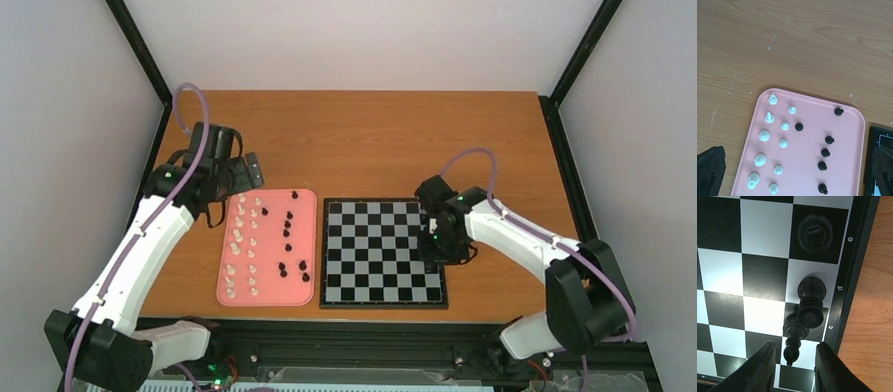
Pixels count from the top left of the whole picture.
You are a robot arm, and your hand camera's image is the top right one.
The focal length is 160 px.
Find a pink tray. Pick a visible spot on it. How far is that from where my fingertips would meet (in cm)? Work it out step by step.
Where the fingertips would meet: at (799, 156), depth ≈ 9.5 cm
Pink tray: at (848, 135), depth ≈ 32.2 cm
Ahead = object depth - fingertip depth = 32.2 - 9.5 = 22.7 cm
Right of the fingertips ≈ 10.2 cm
Down from the fingertips ≈ 4.0 cm
Total distance = √(ahead² + right² + down²) = √(22.7² + 10.2² + 4.0²) = 25.2 cm
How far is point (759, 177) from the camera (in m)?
0.28
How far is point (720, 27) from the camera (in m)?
0.34
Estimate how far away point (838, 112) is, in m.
0.33
